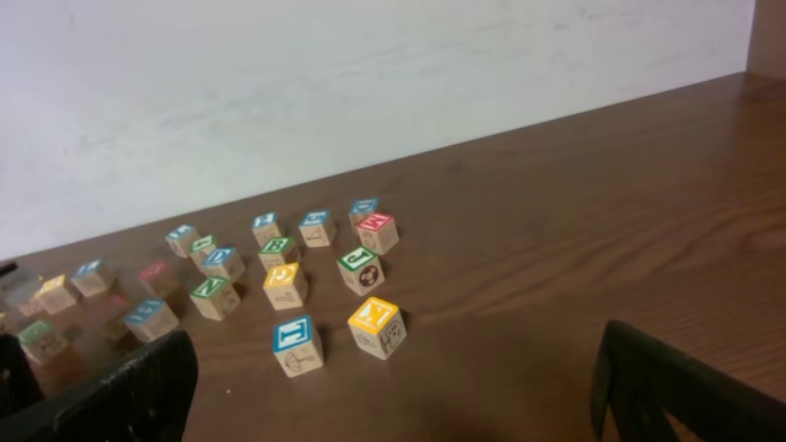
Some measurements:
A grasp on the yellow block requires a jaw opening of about 4.2 cm.
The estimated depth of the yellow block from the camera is 29.2 cm.
